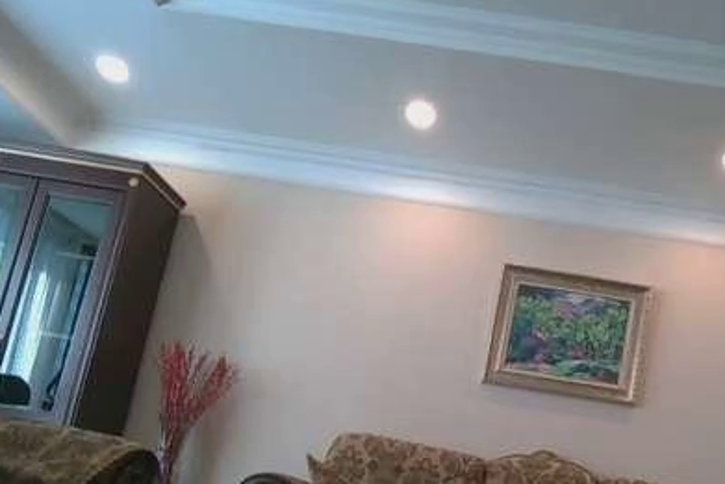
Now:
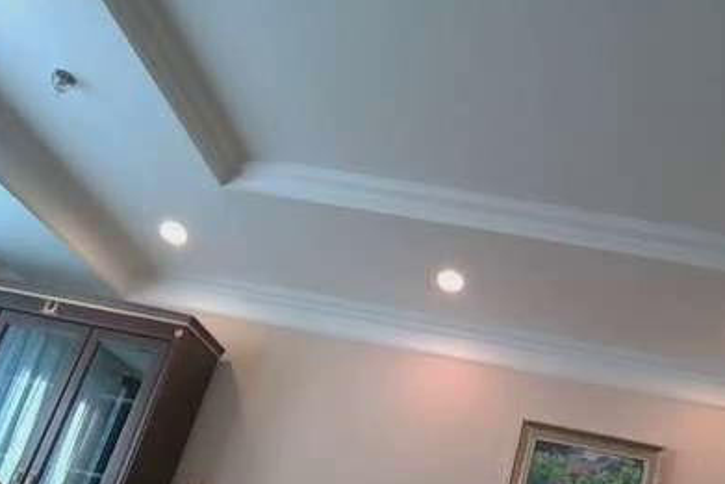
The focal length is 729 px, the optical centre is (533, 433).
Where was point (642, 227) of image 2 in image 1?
[624, 39]
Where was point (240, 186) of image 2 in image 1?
[181, 6]
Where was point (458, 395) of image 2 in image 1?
[436, 241]
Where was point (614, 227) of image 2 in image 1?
[594, 40]
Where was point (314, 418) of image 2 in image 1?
[287, 270]
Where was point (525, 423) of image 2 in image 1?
[507, 268]
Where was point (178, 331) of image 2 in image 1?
[133, 179]
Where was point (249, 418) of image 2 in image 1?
[219, 273]
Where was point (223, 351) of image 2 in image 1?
[183, 203]
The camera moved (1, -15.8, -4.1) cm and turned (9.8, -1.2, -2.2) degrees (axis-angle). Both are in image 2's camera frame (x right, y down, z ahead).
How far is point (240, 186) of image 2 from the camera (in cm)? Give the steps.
Same point in image 1: (181, 6)
Lens distortion: too large to triangulate
Depth by eye ≈ 334.2 cm
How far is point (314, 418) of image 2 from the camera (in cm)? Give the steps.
Same point in image 1: (287, 270)
Lens distortion: small
Corrected for the turn = (287, 270) rotated by (-9.8, 1.2, 2.2) degrees = (313, 389)
Disparity in y = 389 − 418 = -29 px
Pixels from centre = 389 − 433 = -44 px
Depth = (focal length × move down − pixels from centre × move ahead) / disparity = (729 × (-15.8) − (-44) × (-4.1)) / (-29) = (-11518.2 − 180.4) / (-29) = -11698.6 / (-29) = 403.4 cm
